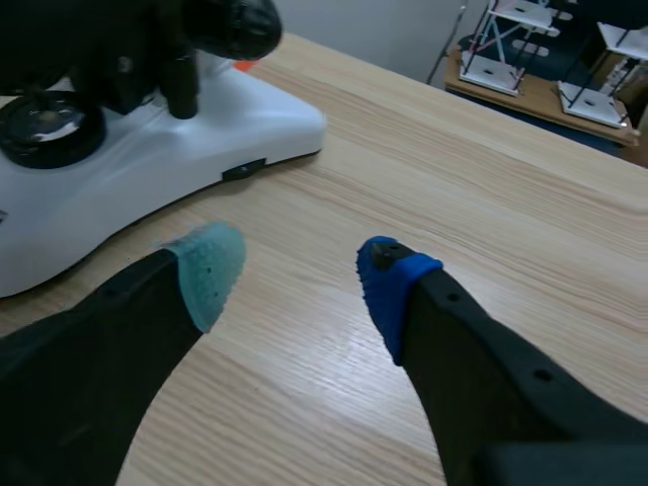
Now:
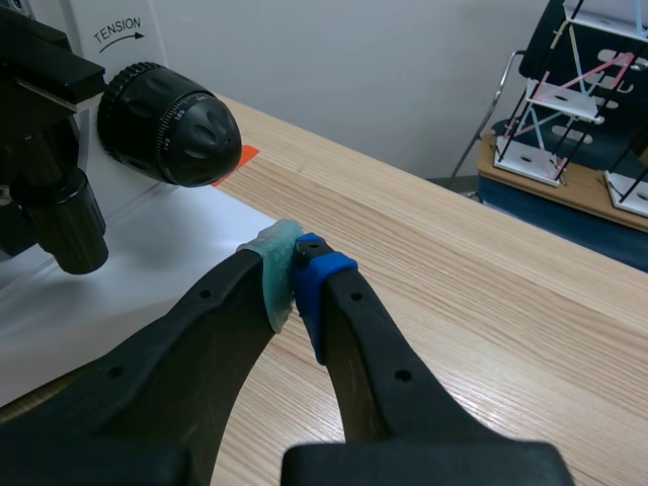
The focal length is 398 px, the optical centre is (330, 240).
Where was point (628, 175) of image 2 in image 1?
[576, 84]
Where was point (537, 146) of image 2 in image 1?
[498, 59]
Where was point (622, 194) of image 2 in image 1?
[570, 101]
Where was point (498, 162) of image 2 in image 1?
[463, 75]
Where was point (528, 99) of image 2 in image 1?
[490, 12]
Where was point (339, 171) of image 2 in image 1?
[332, 69]
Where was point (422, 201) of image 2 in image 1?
[402, 92]
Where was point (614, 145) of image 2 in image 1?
[565, 56]
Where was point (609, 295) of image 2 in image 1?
[542, 155]
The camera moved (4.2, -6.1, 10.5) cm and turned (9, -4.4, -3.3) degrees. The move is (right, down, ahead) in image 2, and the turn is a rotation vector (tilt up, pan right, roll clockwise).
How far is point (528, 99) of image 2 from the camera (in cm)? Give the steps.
In image 1: (490, 12)
Lens distortion: small
Corrected for the turn = (490, 12) rotated by (-9, 4.4, 3.3) degrees = (524, 92)
Shift in y = 92 - 99 = -7 px, too small to triangulate
Depth by eye: about 96.6 cm
